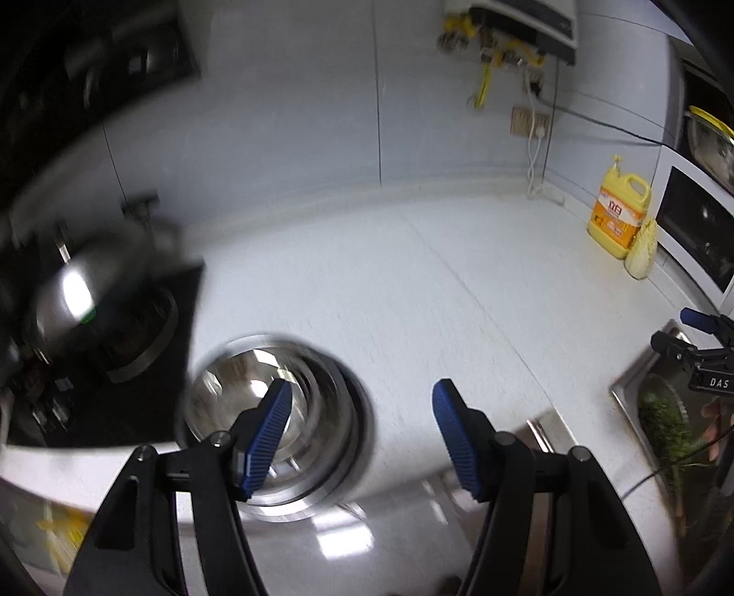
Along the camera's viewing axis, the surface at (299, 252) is 51.4 centimeters out.
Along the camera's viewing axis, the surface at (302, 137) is 48.2 centimeters out.
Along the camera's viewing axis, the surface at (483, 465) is 6.6 centimeters out.
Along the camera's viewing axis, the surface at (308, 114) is 45.0 centimeters out.
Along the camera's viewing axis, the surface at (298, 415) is 25.9 centimeters out.
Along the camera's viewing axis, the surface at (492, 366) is 31.9 centimeters out.
